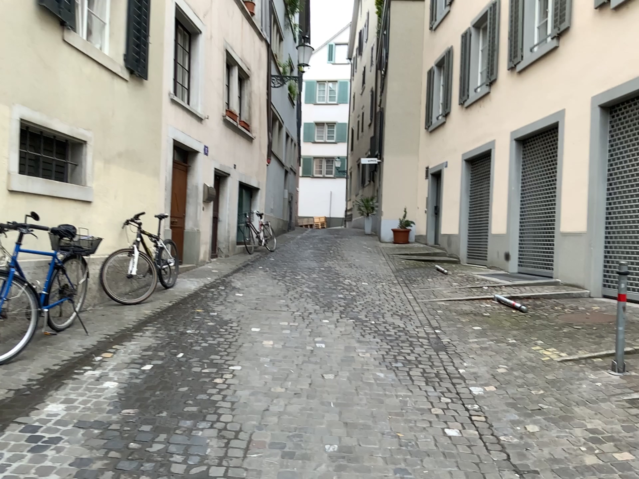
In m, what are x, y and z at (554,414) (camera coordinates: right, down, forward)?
(1.53, 1.11, 3.40)

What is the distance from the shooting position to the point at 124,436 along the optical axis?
2922mm

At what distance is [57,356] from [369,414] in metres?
2.51

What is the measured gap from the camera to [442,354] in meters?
4.70

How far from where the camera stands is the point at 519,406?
11.6ft

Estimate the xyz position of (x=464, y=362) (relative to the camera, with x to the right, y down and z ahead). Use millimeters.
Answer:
(1264, 1029, 4484)

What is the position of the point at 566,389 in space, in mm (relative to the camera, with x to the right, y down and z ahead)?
(1800, 1067, 3793)

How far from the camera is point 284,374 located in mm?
4051

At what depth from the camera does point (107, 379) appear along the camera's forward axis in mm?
3777

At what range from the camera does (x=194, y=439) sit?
115 inches

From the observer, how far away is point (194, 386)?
3.71m

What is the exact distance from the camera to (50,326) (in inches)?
193

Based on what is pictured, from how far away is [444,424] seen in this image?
3262mm

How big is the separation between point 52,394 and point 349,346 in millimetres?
2481
